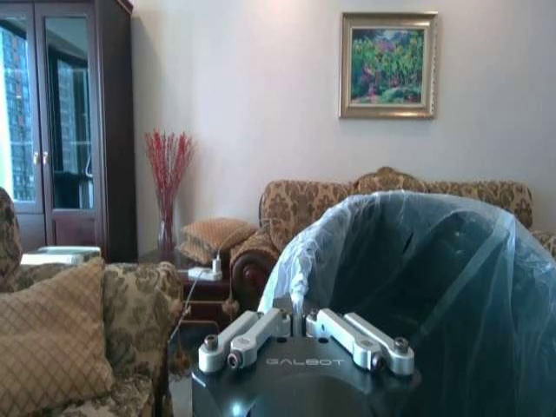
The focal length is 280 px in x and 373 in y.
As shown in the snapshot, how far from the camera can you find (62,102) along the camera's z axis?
2.14 meters

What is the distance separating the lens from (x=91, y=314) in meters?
0.98

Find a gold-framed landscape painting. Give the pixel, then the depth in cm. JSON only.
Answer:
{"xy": [388, 64], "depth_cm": 242.2}

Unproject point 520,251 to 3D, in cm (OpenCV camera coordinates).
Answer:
(21.0, 2.8, 24.3)

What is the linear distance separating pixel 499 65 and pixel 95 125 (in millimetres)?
3307

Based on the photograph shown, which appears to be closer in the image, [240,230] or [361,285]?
[361,285]

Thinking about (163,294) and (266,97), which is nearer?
(163,294)

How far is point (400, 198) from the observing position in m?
0.28

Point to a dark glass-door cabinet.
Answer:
[64, 122]

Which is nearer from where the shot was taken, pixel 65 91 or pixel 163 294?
pixel 163 294

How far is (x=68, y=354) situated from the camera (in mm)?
863

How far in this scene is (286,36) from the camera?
244.9 cm

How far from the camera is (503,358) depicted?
0.25 metres

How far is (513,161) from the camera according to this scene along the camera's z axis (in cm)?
243.0

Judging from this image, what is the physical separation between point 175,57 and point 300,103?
1.14 metres

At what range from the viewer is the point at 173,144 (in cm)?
245.8

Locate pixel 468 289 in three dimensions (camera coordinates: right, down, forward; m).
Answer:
(0.179, 0.058, 0.264)

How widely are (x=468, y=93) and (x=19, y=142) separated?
11.977ft

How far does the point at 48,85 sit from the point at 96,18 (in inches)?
20.78
